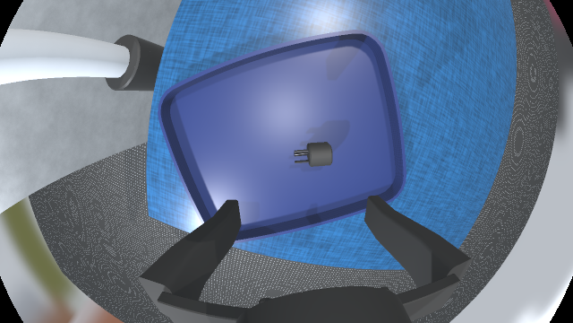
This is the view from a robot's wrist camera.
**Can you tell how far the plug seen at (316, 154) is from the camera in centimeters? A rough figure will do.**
21

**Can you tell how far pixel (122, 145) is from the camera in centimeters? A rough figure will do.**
47

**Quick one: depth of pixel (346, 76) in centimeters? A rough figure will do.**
22

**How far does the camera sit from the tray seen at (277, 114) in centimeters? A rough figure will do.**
23

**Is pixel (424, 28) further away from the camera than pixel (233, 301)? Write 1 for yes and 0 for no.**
0

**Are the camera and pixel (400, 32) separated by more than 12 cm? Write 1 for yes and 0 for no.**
1

